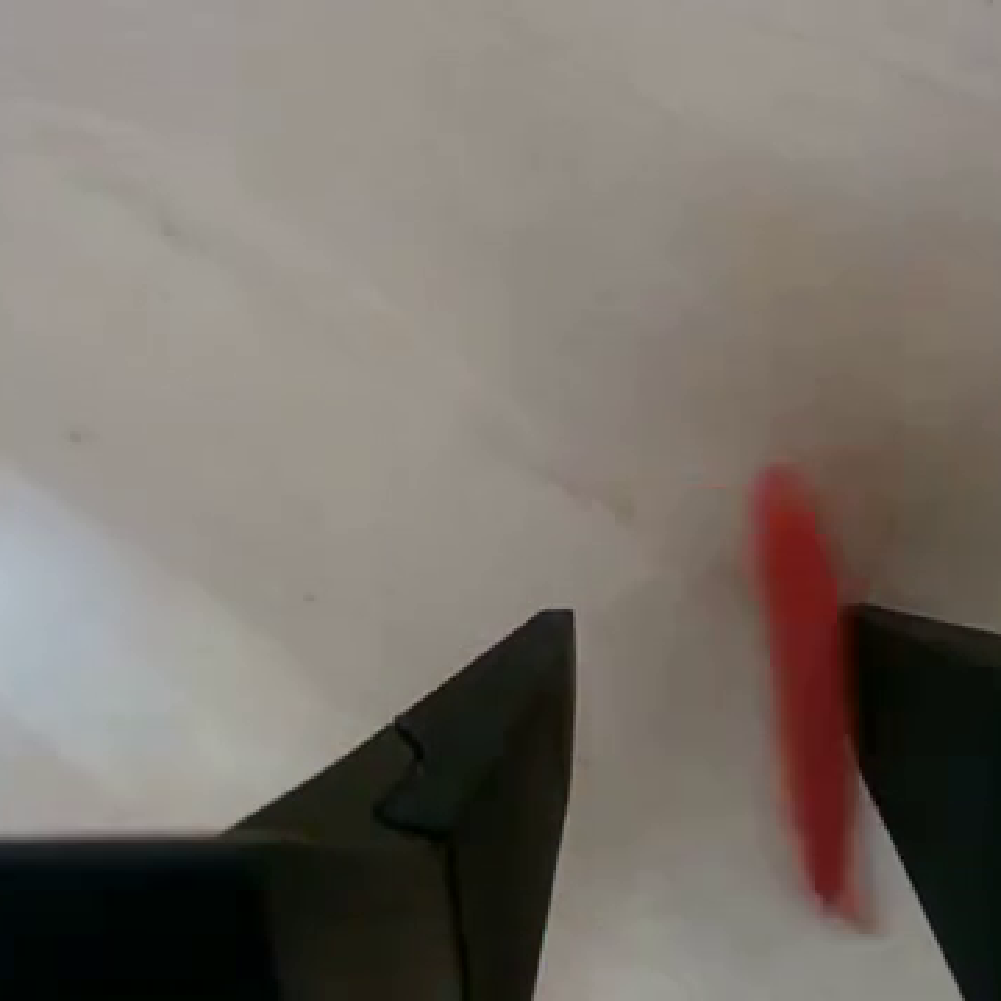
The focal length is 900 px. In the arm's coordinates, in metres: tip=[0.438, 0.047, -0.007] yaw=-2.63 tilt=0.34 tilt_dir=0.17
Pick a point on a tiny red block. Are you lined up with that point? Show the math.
Tiny red block: pixel (799, 693)
Spot straight below the gripper: (722, 646)
Offset right in the image ≈ 0.010 m
Offset up in the image ≈ -0.005 m
Image right, in the arm's axes = (cos(yaw), sin(yaw)) = (cos(-2.63), sin(-2.63)) = (-0.872, -0.490)
Image up, in the arm's axes = (-sin(yaw), cos(yaw)) = (0.490, -0.872)
Move = offset right × image right + offset up × image up = 0.010 × (-0.872, -0.490) + (-0.005) × (0.490, -0.872) = (-0.011, -0.001) m
Target = tip + move = (0.438, 0.047) + (-0.011, -0.001) = (0.427, 0.046) m
Length of the move = √((-0.011)² + (-0.001)²) = 0.011 m
Lined up (within 0.02 m)? 0.011 < 0.02, so yes
